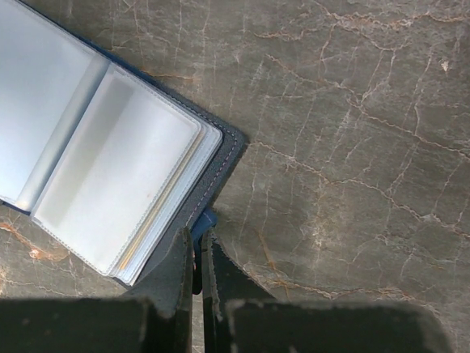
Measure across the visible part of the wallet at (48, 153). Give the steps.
True size ≈ 9.9 cm
Edge pixels: (18, 209), (104, 50)
Size in the image = √((104 - 18)² + (209 - 50)²) = 181 px
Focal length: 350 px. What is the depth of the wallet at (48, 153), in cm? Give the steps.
Distance = focal length · true size / size in the image = 350 · 9.9 / 181 = 19.1 cm
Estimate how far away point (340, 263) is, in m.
0.171
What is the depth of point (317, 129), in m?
0.167
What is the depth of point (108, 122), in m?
0.179
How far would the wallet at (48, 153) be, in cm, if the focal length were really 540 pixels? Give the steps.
Distance = focal length · true size / size in the image = 540 · 9.9 / 181 = 29.5 cm
